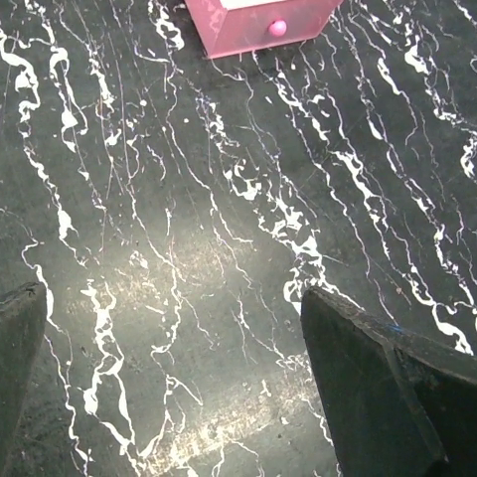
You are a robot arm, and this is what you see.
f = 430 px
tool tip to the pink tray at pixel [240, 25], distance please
The gap is 392 mm.
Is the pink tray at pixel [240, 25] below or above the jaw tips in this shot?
The pink tray at pixel [240, 25] appears above the jaw tips in the shot.
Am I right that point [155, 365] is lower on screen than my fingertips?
Yes.
